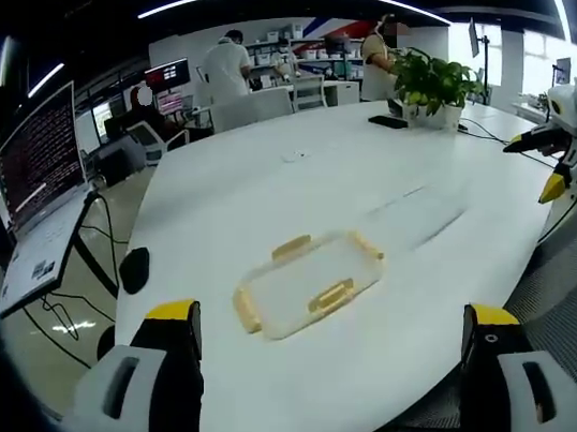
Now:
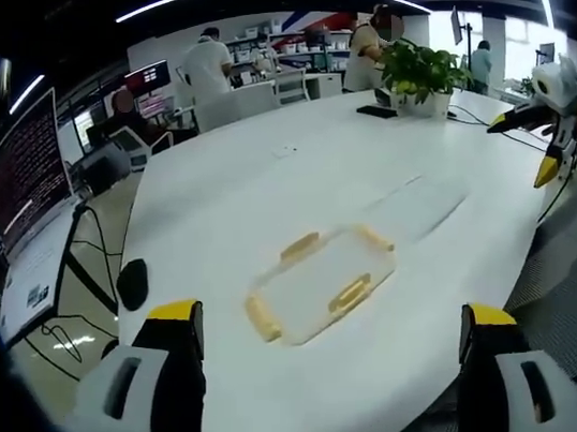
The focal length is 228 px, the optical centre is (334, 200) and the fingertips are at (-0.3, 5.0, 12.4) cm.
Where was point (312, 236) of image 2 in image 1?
[304, 238]
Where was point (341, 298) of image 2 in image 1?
[321, 299]
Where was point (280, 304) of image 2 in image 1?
[265, 299]
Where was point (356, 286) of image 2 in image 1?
[337, 290]
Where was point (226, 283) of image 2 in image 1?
[220, 276]
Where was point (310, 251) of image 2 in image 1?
[301, 253]
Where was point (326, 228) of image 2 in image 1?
[319, 233]
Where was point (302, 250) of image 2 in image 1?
[294, 251]
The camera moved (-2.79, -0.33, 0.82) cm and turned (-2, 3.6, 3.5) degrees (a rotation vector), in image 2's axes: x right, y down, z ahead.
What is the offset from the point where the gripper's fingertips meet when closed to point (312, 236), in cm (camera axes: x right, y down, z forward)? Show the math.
In image 1: (304, 238)
Lens distortion: small
Without the rotation = (304, 238) rotated by (2, -3.6, -3.5) degrees = (292, 232)
Parallax in x = 292 - 312 = -20 px
Pixels from centre = 292 - 334 = -42 px
Depth = (focal length * move right - pixels from centre * move ahead) / parallax = (228 * (-2.79) - (-42) * 0.82) / (-20) = (-636.12 - (-34.44)) / (-20) = -601.68 / (-20) = 30.1 cm
Right of the camera = (x - centre x) * depth / focal length = (312 - 334) * 30.1 / 228 = -2.9 cm
Down from the camera = (y - centre y) * depth / focal length = (236 - 200) * 30.1 / 228 = 4.8 cm
From the fingertips = (right, down, depth) - fingertips = (-2.9, 4.8, 30.1) - (-0.3, 5.0, 12.4) = (-2.6, -0.2, 17.7) cm
If I closed now, would that point be between the fingertips? no
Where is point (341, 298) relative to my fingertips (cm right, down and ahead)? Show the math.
In image 1: (321, 299)
Lens distortion: small
Without the rotation = (321, 299) rotated by (2, -3.6, -3.5) degrees = (313, 291)
Parallax in x = 313 - 341 = -28 px
Pixels from centre = 313 - 334 = -21 px
Depth = (focal length * move right - pixels from centre * move ahead) / parallax = (228 * (-2.79) - (-21) * 0.82) / (-28) = (-636.12 - (-17.22)) / (-28) = -618.9 / (-28) = 22.1 cm
Right of the camera ~ 0.8 cm
Down from the camera ~ 10.2 cm
From the fingertips = (right, down, depth) - fingertips = (0.8, 10.2, 22.1) - (-0.3, 5.0, 12.4) = (1.1, 5.2, 9.7) cm
If I closed now, would that point be between the fingertips? no
